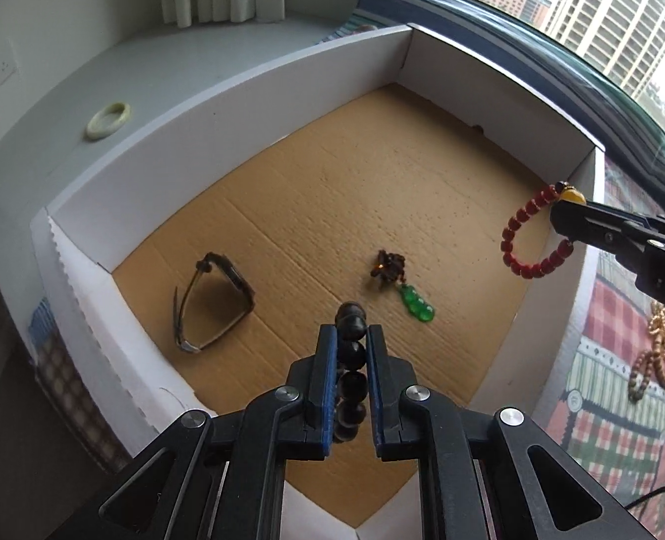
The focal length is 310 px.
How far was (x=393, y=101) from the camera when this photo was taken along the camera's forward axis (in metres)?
0.35

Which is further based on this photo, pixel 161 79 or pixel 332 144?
pixel 161 79

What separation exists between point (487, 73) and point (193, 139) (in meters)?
0.34

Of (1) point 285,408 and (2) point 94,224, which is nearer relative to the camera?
(1) point 285,408

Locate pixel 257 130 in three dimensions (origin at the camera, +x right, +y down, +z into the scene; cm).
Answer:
(-7.1, -12.9, 25.8)

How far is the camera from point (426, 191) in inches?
11.25

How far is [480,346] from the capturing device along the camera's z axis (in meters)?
0.22

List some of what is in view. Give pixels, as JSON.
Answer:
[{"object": "dark bead bracelet", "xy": [351, 364]}, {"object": "red bead bracelet", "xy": [531, 238]}]

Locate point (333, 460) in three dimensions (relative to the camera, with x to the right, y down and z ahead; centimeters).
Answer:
(-0.1, 12.9, 17.9)

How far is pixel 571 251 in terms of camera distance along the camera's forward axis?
0.12m

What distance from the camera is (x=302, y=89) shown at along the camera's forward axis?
26.1 centimetres

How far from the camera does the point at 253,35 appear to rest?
0.45m

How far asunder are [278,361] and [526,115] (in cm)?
37.8

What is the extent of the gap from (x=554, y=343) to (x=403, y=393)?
121 millimetres

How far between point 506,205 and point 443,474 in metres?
0.32

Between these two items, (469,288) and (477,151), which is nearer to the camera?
(469,288)

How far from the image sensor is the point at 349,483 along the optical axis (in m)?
0.17

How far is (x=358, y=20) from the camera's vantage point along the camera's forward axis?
45.7 cm
